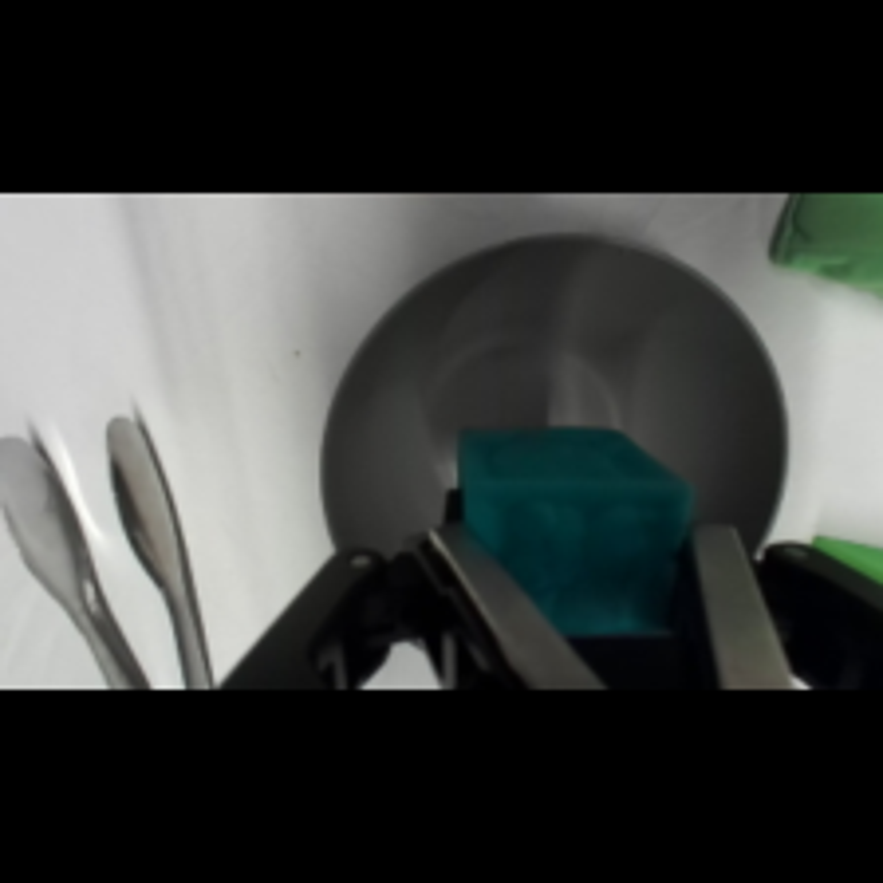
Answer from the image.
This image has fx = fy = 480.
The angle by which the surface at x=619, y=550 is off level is 4°.
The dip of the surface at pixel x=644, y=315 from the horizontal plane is 66°.
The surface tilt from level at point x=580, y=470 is 87°.
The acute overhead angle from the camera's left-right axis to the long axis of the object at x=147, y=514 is 80°.
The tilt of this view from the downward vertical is 12°.
